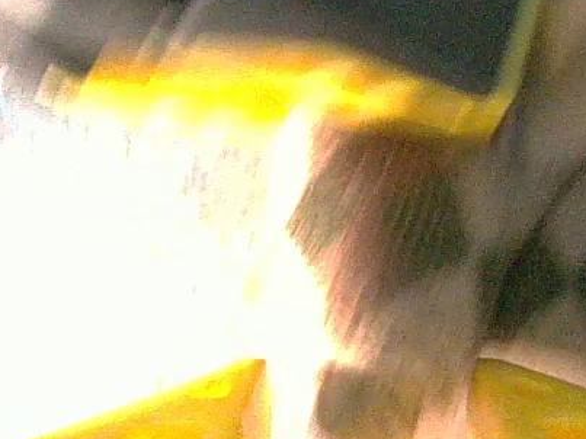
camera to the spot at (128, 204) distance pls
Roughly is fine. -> 18 centimetres
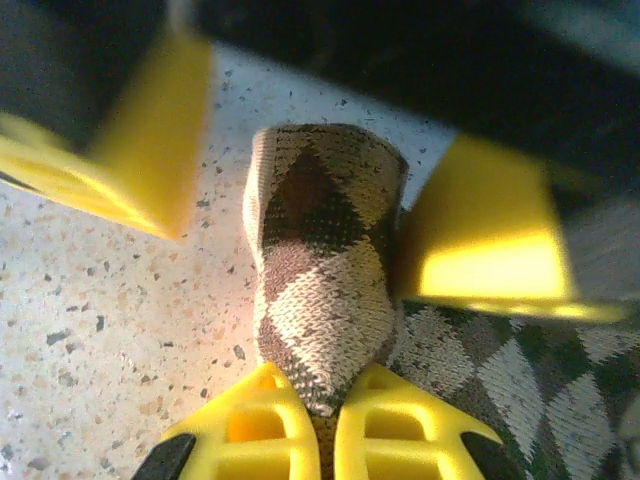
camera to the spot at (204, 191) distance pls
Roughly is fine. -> 13 centimetres
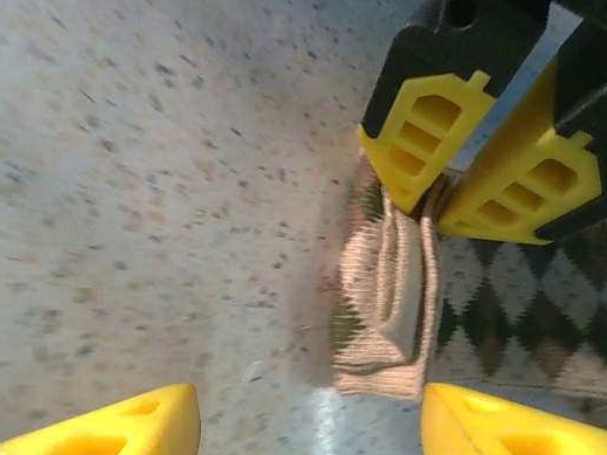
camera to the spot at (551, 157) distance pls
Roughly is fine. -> 10 centimetres
